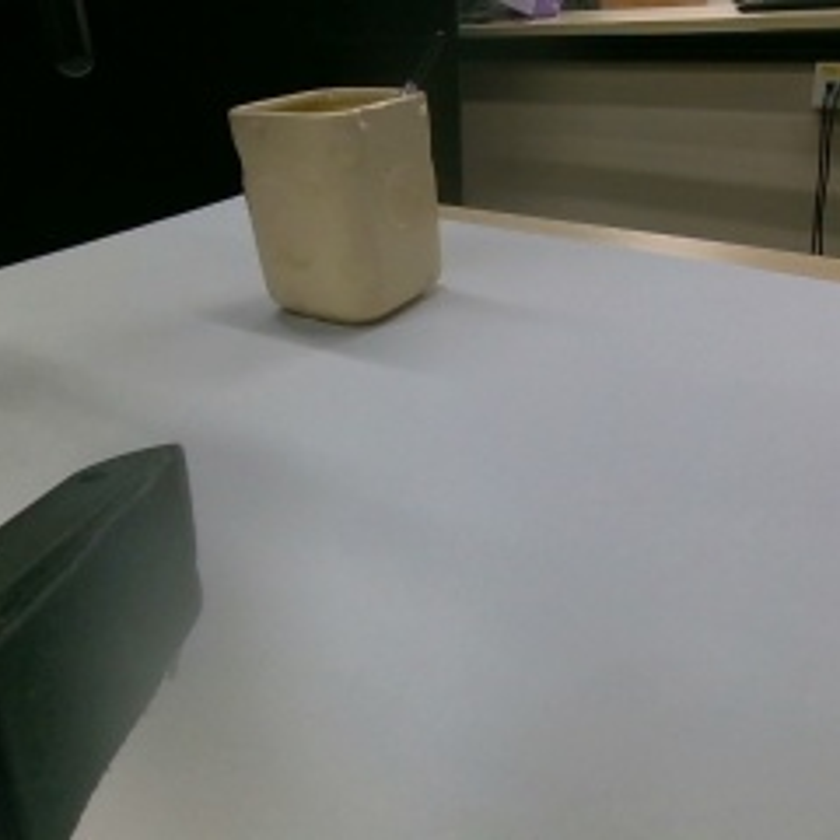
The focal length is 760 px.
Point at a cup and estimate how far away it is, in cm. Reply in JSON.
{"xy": [330, 145], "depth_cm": 35.4}
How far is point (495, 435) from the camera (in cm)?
30.1
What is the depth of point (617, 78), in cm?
149.5
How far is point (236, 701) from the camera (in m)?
0.196
